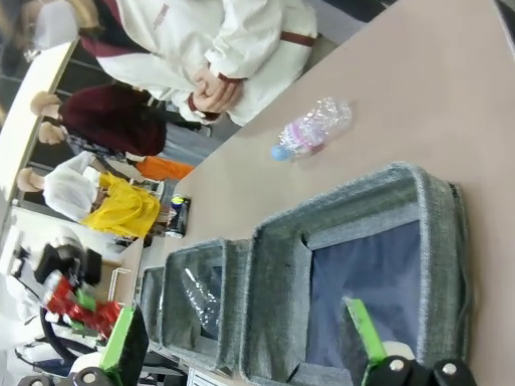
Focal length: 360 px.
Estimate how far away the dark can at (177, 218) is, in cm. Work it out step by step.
Real size ≈ 13.2 cm
Edges: (174, 237), (182, 196)
Size in pixels = √((182 - 174)² + (237 - 196)²) = 42 px
Distance from the camera = focal length · real size / size in pixels = 360 · 13.2 / 42 = 113.1 cm
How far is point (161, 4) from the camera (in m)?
0.701
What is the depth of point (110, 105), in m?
2.197
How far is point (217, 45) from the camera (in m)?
0.719
